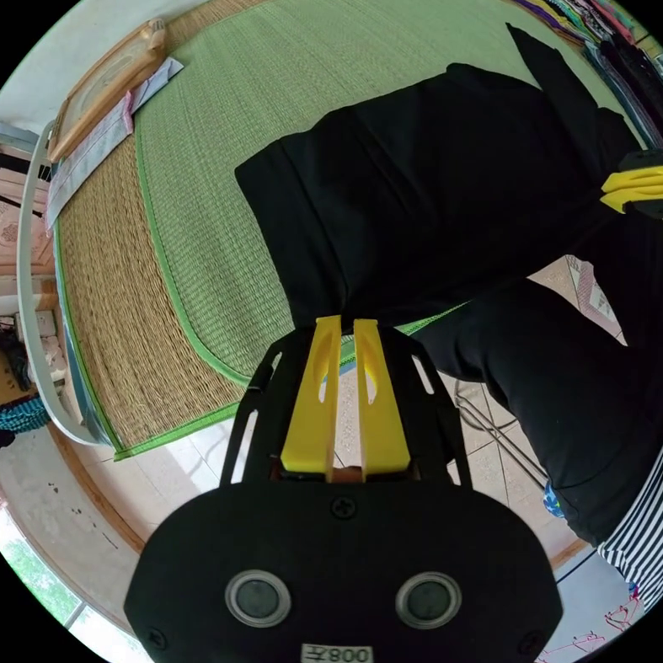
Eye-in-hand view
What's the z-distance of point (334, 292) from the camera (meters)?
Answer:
0.240 m.
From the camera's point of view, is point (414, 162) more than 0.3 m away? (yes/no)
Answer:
No.
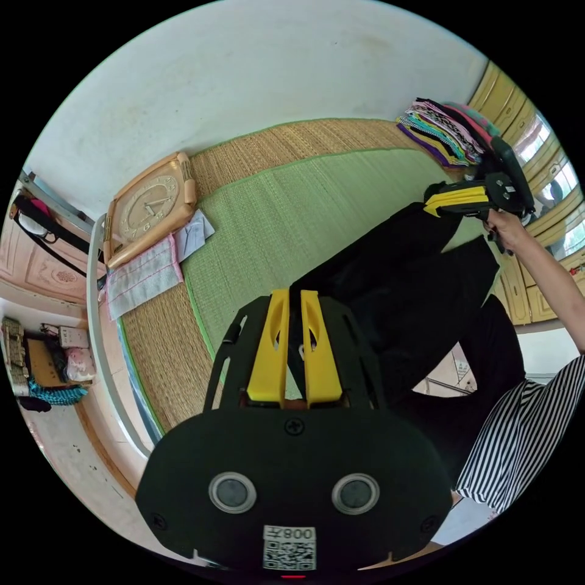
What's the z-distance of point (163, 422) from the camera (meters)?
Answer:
0.328 m.
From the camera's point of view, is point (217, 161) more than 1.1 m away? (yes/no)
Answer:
No.
